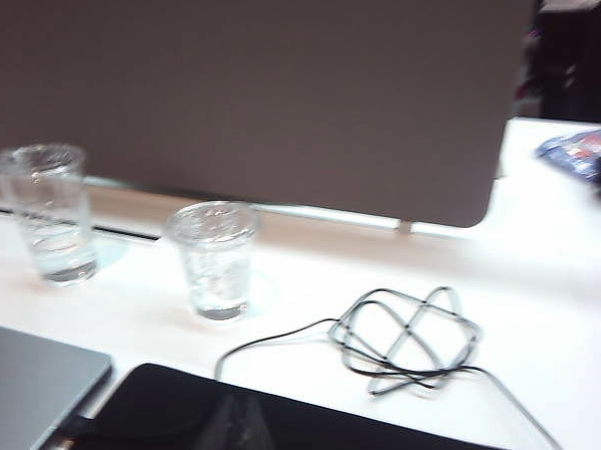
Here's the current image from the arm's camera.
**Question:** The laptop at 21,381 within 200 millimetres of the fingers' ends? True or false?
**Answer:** False.

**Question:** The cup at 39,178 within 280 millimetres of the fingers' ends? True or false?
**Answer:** False.

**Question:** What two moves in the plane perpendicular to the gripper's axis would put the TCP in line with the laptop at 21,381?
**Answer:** 214 millimetres to the left, 218 millimetres down.

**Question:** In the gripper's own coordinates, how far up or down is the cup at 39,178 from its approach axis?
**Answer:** 107 millimetres down.

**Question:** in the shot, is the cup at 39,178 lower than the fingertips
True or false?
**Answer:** False.

